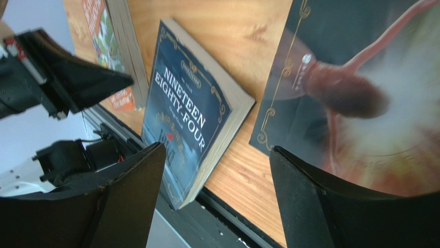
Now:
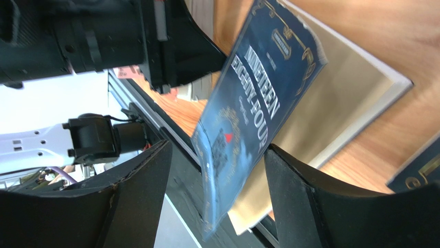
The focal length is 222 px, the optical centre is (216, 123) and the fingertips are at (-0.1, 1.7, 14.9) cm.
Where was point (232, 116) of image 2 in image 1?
[168, 120]
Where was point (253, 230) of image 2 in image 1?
[199, 200]
